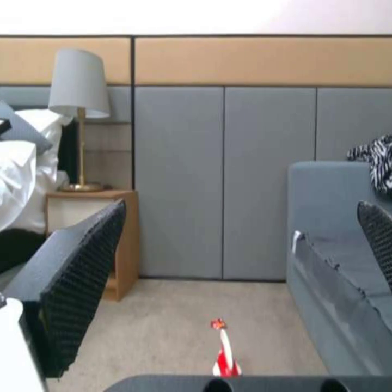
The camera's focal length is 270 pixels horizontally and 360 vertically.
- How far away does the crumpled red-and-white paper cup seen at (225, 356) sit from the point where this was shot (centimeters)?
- 81.5 centimeters
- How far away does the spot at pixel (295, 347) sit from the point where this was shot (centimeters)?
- 96.4 centimeters
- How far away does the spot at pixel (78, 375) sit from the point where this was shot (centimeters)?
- 87.4 centimeters
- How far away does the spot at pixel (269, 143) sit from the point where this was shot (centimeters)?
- 145.4 centimeters
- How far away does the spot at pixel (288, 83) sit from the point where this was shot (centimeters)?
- 141.8 centimeters
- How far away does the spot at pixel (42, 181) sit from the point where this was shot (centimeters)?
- 130.3 centimeters
